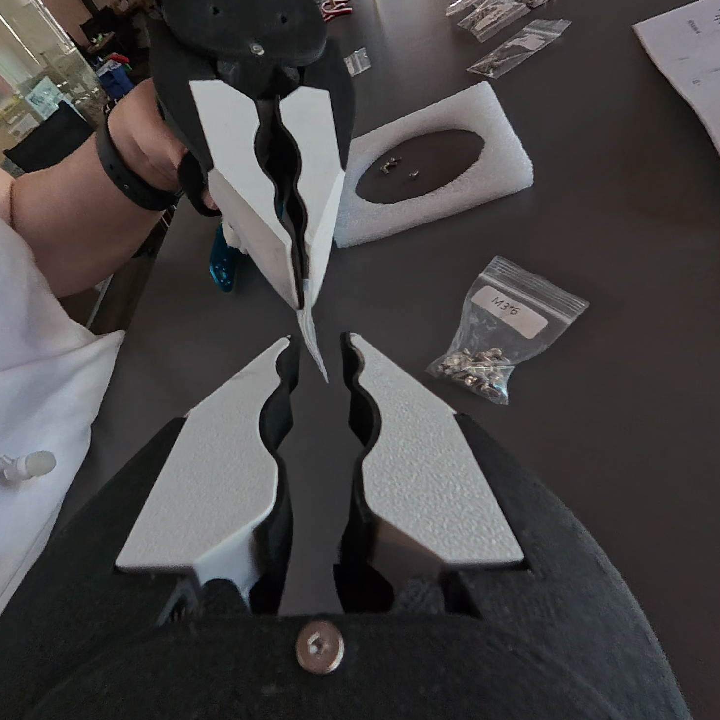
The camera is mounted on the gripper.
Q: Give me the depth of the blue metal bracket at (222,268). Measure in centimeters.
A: It's 27.2 cm away.
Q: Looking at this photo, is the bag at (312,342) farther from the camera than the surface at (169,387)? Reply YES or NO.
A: NO
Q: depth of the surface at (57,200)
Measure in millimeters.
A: Close to 292 mm.
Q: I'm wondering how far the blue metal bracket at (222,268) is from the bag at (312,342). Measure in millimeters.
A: approx 132 mm
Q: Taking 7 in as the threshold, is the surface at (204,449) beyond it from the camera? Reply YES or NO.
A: NO
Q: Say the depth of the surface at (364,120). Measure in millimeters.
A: About 358 mm.
